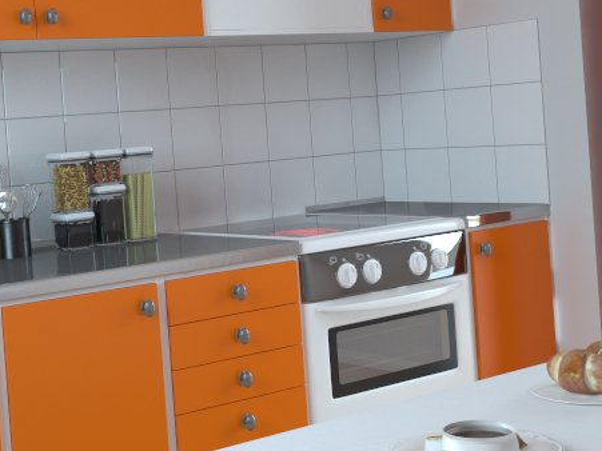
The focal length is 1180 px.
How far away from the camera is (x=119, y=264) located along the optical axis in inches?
106

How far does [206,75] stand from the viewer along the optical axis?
3.63 m

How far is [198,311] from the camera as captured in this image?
2.80 metres

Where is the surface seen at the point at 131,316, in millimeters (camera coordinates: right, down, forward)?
(-383, 208, 2676)

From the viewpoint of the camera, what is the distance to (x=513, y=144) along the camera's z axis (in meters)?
3.72

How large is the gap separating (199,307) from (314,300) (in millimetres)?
360

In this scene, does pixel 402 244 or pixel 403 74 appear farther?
pixel 403 74

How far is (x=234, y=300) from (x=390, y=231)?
21.8 inches

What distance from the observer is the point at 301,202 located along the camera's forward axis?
390 centimetres

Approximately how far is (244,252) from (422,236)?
24.3 inches

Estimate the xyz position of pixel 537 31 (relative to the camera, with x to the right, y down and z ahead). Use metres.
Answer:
(0.69, -0.58, 3.61)

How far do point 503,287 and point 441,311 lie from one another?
261 mm

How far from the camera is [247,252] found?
2.89 metres

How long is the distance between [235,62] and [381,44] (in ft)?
1.99

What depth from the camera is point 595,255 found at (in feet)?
11.7

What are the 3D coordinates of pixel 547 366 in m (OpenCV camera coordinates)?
(0.34, 0.19, 1.72)

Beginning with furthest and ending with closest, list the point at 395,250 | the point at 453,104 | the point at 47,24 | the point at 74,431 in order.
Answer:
1. the point at 453,104
2. the point at 395,250
3. the point at 47,24
4. the point at 74,431

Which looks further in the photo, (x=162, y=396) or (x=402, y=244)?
(x=402, y=244)

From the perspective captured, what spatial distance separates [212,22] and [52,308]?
3.43ft

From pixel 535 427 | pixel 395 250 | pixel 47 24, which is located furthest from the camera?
pixel 395 250

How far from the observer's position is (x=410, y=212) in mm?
3622

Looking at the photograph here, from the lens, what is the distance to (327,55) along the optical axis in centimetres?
397

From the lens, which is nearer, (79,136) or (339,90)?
(79,136)
